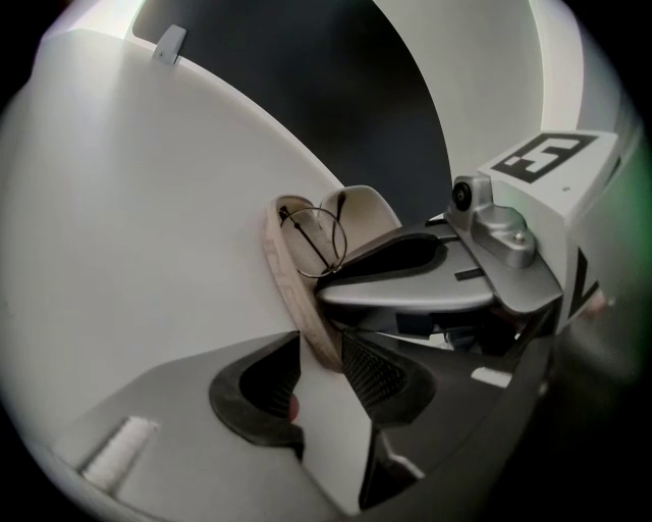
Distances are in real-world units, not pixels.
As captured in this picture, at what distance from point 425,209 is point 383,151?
0.227 m

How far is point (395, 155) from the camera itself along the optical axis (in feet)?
0.831

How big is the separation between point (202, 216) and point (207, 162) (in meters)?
0.054

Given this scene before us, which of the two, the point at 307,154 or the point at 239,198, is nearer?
the point at 239,198

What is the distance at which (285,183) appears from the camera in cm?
17.4

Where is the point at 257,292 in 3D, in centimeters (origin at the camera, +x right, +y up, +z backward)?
(-4.5, -2.2, -9.6)

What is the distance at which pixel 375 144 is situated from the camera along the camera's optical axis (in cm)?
23.7

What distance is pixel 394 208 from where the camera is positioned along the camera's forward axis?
1.241ft

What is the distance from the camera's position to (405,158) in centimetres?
25.7

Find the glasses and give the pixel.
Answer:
(320,241)

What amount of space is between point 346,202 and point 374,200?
31 millimetres

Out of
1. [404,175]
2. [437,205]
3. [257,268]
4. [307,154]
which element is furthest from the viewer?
[437,205]

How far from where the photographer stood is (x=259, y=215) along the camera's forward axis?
0.403ft

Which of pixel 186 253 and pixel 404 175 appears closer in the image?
pixel 186 253

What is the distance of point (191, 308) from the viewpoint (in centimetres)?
6.0

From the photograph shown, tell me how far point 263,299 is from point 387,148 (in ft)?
1.050

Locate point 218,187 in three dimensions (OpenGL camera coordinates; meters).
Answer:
(-0.080, 0.055, -0.096)

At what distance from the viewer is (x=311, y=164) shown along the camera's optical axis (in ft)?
0.861
